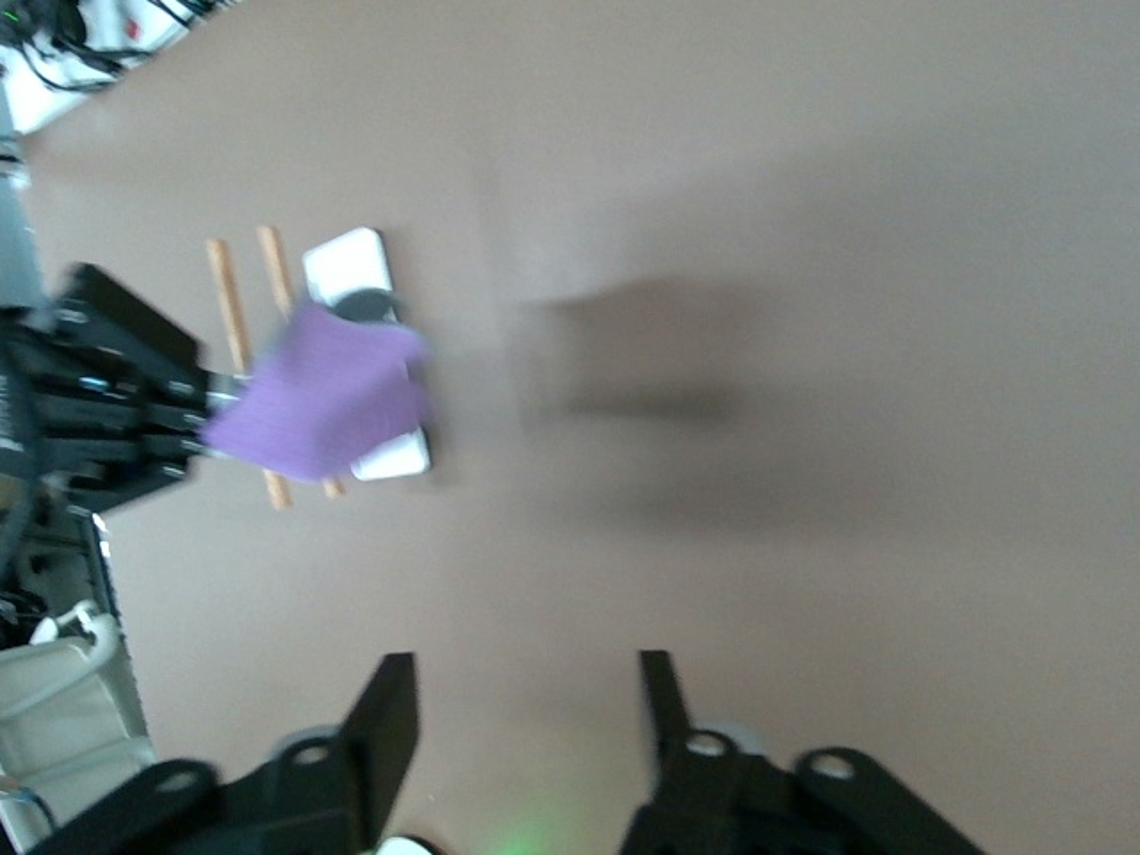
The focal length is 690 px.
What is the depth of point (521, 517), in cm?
61.8
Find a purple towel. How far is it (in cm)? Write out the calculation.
Pixel: (333, 392)
Edges: (270, 357), (383, 443)
Size in the image = sqrt((383 - 270)^2 + (443 - 357)^2) = 142 px
True size: about 7.6 cm
Distance = focal length * true size / size in the image = 690 * 7.6 / 142 = 36.9 cm
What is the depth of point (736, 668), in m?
0.532
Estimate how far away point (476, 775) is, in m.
0.706
